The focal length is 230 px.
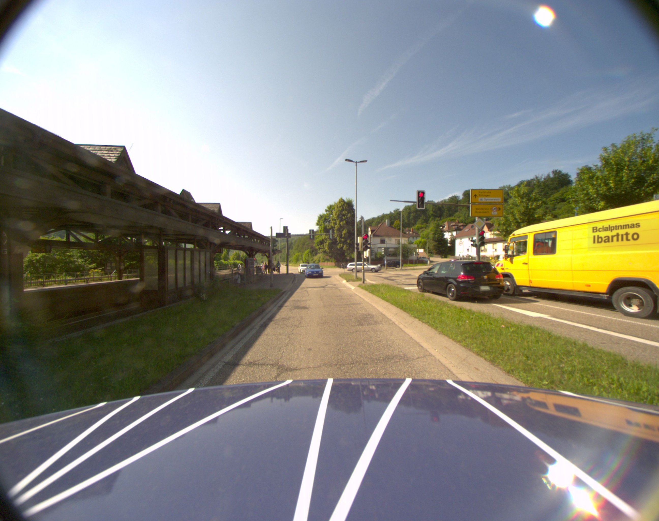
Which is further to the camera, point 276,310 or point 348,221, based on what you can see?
point 348,221

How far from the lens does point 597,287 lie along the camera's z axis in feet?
20.5

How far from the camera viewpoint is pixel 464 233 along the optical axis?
67313 mm

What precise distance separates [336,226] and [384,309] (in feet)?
160

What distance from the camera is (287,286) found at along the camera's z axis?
16.3 m

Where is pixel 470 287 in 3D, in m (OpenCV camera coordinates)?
(4.71, 0.81, 7.78)

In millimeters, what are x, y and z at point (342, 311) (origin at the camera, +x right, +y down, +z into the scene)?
(393, 1640, 7838)

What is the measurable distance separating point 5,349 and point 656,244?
11.8 m

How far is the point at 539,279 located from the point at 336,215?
50.5 meters

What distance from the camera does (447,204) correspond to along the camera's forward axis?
16.4m

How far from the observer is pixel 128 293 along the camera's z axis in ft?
48.4

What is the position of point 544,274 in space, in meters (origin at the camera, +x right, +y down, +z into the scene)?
(7.11, 0.36, 7.68)

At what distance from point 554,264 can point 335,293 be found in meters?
8.57

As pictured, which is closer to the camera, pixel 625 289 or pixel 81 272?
pixel 625 289

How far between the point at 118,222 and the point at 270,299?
17.4 ft

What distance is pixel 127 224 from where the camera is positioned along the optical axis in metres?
6.04

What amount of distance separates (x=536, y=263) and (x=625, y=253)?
91.4 inches

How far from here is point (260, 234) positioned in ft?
84.4

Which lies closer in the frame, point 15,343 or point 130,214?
point 15,343

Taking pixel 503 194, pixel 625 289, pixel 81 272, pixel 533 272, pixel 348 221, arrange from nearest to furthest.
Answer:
pixel 625 289 < pixel 533 272 < pixel 503 194 < pixel 81 272 < pixel 348 221

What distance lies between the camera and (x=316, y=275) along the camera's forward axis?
2265cm

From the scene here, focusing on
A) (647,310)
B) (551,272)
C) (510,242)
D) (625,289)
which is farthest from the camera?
(510,242)

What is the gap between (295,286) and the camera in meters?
16.5
